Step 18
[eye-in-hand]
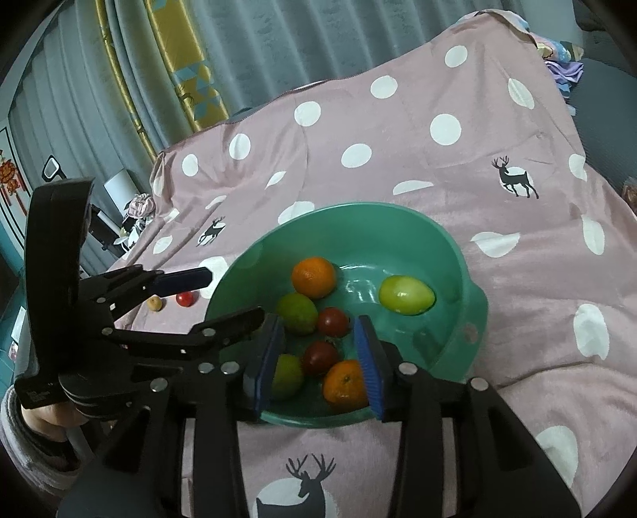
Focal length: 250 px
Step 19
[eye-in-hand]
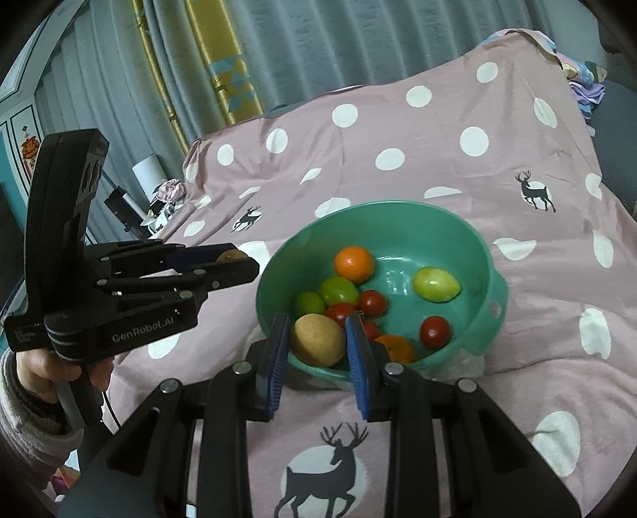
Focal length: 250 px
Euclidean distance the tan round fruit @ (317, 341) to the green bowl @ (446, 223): 18.5 cm
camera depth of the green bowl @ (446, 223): 22.1 cm
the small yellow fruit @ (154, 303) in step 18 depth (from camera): 33.9 cm
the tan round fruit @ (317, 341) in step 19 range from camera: 10.9 cm
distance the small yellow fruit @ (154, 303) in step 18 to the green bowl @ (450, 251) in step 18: 42.2 cm
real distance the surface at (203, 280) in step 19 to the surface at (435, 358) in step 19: 13.9 cm
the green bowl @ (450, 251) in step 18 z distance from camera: 15.6 cm
